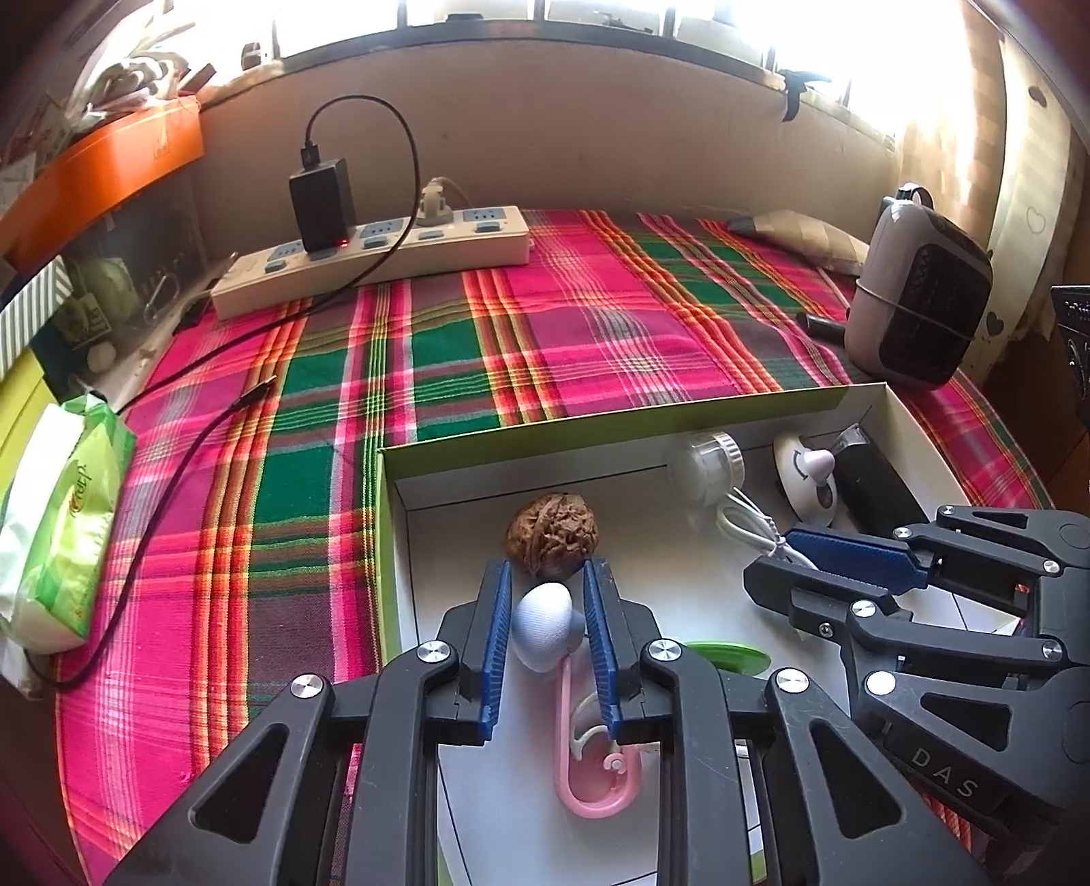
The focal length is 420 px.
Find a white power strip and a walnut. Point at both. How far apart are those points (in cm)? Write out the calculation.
White power strip: pixel (482, 238), depth: about 26.1 cm
Walnut: pixel (554, 533), depth: about 12.1 cm
Offset across the image: about 18.4 cm
Depth offset = 26.1 - 12.1 = 14.0 cm
Total distance = sqrt(offset across the image^2 + depth offset^2) = sqrt(18.4^2 + 14.0^2) = 23.1 cm
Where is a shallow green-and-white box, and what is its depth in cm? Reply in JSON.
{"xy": [448, 496], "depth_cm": 14.6}
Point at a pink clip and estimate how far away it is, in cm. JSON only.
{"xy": [596, 786], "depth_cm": 8.4}
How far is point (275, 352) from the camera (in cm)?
21.8
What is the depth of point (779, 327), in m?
0.26
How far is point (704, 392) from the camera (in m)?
0.20
